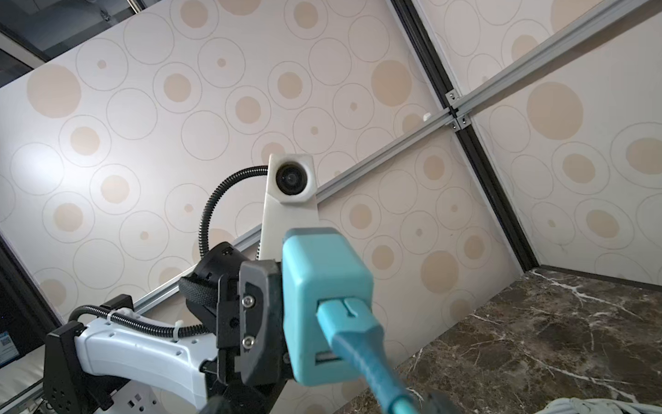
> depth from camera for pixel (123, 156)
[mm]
691
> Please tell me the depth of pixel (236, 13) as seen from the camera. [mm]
740
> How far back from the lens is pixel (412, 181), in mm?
790
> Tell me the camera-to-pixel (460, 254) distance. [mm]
803
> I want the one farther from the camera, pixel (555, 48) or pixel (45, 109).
pixel (45, 109)
